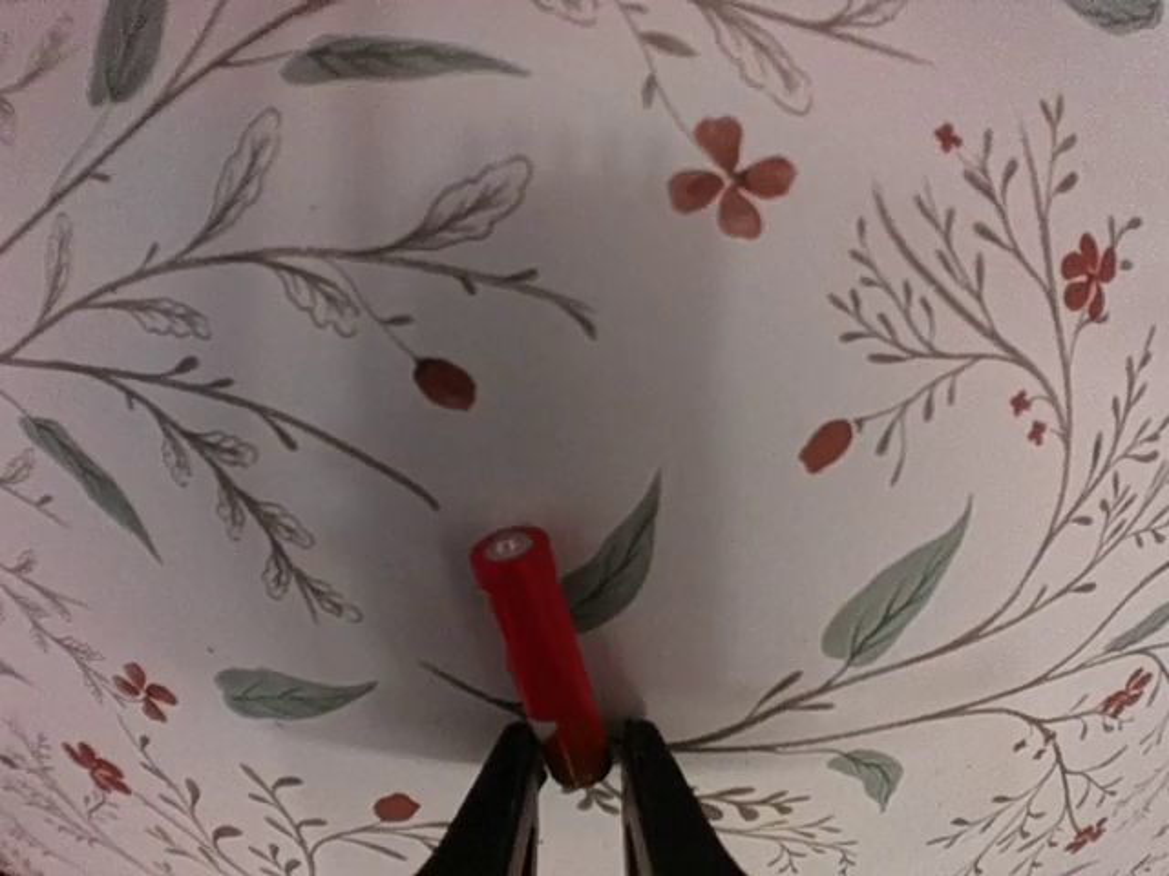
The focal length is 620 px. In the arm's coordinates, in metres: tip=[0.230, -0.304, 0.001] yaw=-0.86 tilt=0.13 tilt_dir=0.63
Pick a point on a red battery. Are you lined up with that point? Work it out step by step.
Red battery: pixel (534, 630)
Where the gripper would land: (581, 751)
Gap right in the picture: about -0.006 m
Gap up in the picture: about 0.029 m
Picture right, in the arm's axes = (cos(yaw), sin(yaw)) = (cos(-0.86), sin(-0.86)) = (0.652, -0.758)
Picture up, in the arm's axes = (-sin(yaw), cos(yaw)) = (0.758, 0.652)
Move = gap right * picture right + gap up * picture up = -0.006 * (0.652, -0.758) + 0.029 * (0.758, 0.652) = (0.018, 0.023) m
Target = tip + move = (0.230, -0.304) + (0.018, 0.023) = (0.248, -0.281) m
Distance to move = sqrt(0.018^2 + 0.023^2) = 0.029 m
Lined up (within 0.02 m)? 0.029 >= 0.02, so no
